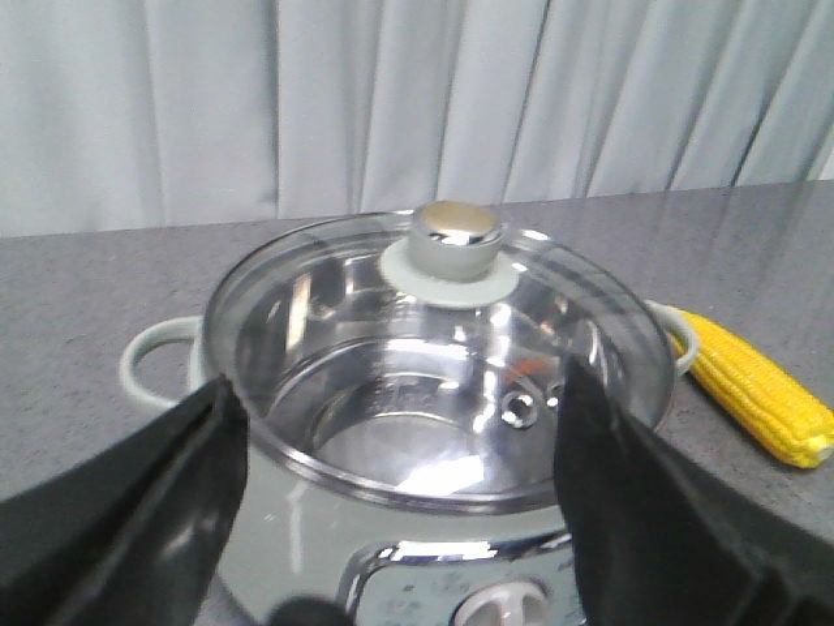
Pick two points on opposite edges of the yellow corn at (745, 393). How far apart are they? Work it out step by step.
True size ≈ 4.9 cm
Endpoints: (730, 412), (772, 362)
Apparent size = √((772 − 730)² + (412 − 362)²) = 65 px
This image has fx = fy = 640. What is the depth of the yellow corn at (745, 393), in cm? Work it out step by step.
Depth = focal length × true size ÷ apparent size = 640 × 4.9 ÷ 65 = 48.2 cm
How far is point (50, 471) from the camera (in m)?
0.395
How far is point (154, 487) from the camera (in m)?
0.080
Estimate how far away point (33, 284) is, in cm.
56.2
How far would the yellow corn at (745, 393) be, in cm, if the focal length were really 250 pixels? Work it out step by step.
Depth = focal length × true size ÷ apparent size = 250 × 4.9 ÷ 65 = 18.8 cm
